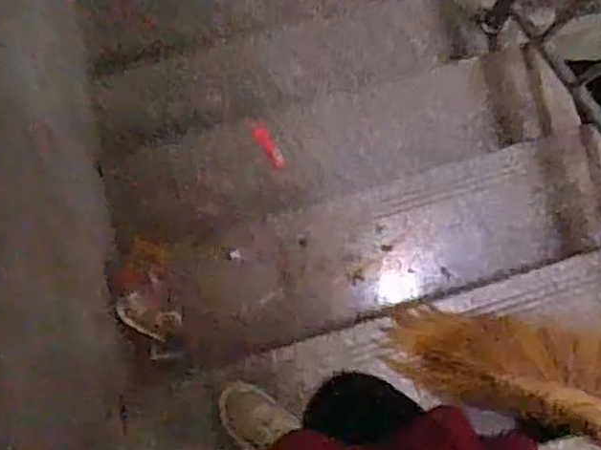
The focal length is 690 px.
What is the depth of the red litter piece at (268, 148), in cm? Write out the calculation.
Edges: (254, 123), (280, 168)
Actual size ≈ 11.9 cm
Size in the image = √((280 - 254)² + (168 - 123)²) = 52 px
Depth = focal length · actual size / size in the image = 690 · 11.9 / 52 = 157.9 cm
